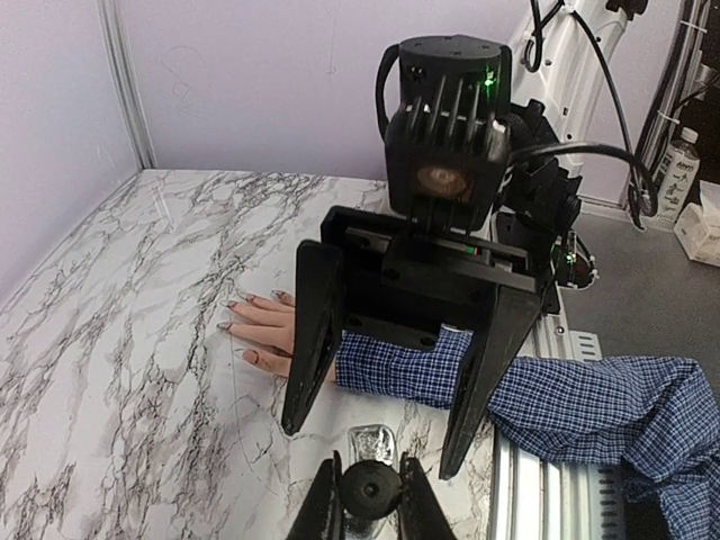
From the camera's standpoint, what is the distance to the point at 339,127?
63.3 centimetres

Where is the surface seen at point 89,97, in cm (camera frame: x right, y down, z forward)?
(-53.3, -34.7, 53.9)

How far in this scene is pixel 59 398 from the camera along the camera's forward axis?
316 mm

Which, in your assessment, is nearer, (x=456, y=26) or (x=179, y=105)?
(x=456, y=26)

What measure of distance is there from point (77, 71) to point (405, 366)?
2.467 feet

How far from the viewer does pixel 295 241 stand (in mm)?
508

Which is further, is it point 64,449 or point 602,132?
point 602,132

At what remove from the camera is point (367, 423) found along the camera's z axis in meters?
0.32

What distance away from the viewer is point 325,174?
700mm

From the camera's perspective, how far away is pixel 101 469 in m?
0.27

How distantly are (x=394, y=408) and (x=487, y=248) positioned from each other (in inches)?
8.48

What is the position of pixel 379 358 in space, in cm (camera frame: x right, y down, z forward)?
(1.1, 6.9, 32.4)

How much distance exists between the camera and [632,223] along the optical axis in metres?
0.56

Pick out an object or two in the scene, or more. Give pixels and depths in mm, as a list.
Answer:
- blue checked sleeve (585, 398): 286 mm
- plastic bottle (677, 169): 505 mm

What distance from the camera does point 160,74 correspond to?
1.990ft

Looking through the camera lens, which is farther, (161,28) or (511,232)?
(161,28)

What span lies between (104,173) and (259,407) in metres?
0.62

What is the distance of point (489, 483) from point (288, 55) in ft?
2.16
